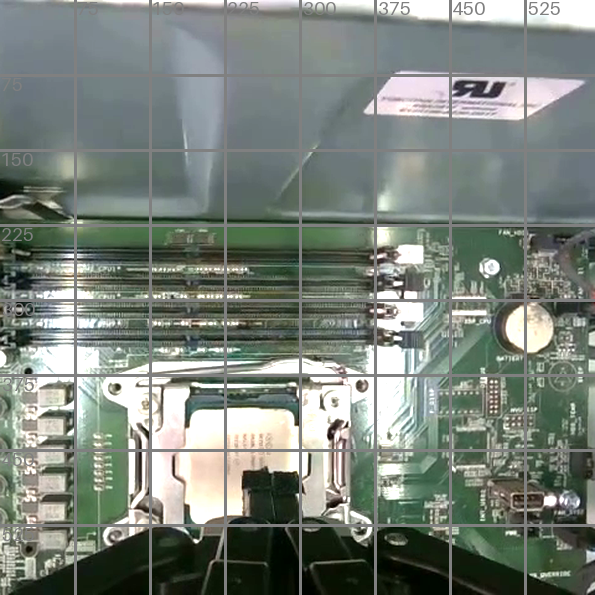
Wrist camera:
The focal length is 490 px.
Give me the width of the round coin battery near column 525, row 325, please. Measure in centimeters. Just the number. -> 2.4
